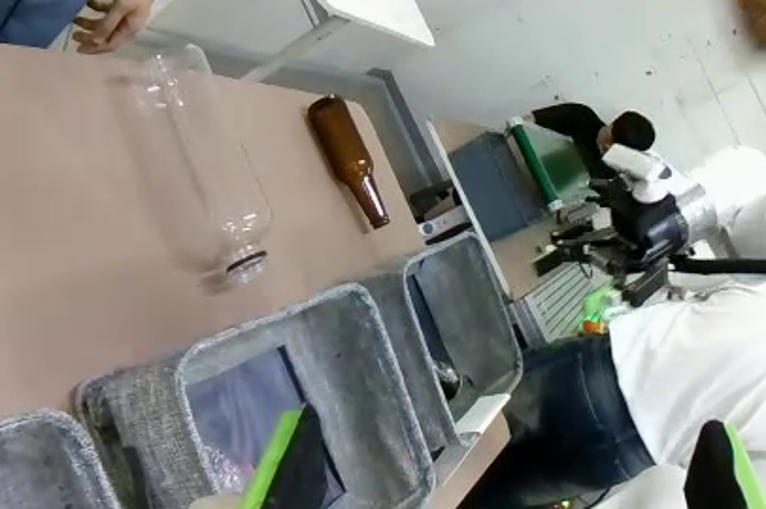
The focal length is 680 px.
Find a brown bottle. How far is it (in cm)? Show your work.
Location: (336, 132)
Edges: (321, 101), (380, 225)
Span in the image = √((380 - 321)² + (225 - 101)²) = 137 px
True span ≈ 18.5 cm
Distance from the camera = focal length × true span / span in the image = 680 × 18.5 / 137 = 91.8 cm
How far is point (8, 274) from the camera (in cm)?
41.7
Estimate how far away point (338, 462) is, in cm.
64.7
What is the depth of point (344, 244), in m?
0.86
